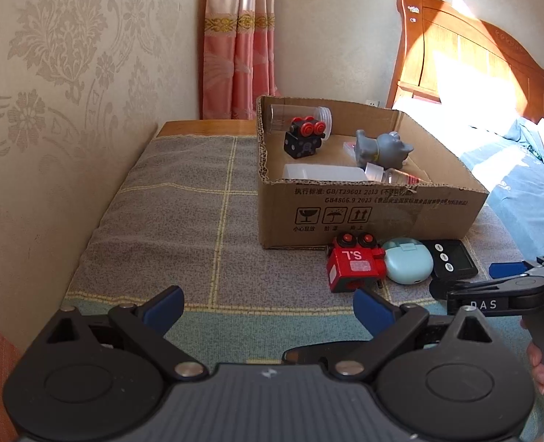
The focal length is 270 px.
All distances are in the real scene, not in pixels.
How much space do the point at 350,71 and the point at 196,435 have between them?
1.596 meters

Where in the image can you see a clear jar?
[298, 112]

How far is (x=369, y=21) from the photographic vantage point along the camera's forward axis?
43.09 inches

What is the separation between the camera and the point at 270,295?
0.222m

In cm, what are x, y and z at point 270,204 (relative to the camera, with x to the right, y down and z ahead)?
(-0.1, -1.3, 21.7)

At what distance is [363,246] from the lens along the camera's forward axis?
23.4 centimetres

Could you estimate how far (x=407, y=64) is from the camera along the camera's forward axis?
1089mm

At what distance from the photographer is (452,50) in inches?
40.39

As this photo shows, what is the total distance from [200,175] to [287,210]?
158 millimetres

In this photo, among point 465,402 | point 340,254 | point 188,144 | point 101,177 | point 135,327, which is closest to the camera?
point 465,402

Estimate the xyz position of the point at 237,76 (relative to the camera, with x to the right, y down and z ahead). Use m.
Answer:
(-0.111, -0.470, 0.797)

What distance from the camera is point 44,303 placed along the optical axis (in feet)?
0.528

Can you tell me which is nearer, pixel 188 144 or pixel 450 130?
pixel 188 144

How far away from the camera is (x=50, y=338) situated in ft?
0.196

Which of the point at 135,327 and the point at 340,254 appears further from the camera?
the point at 340,254

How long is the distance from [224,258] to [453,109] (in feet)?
4.746

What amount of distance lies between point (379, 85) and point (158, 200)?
1509mm

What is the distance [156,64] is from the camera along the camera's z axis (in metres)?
0.407
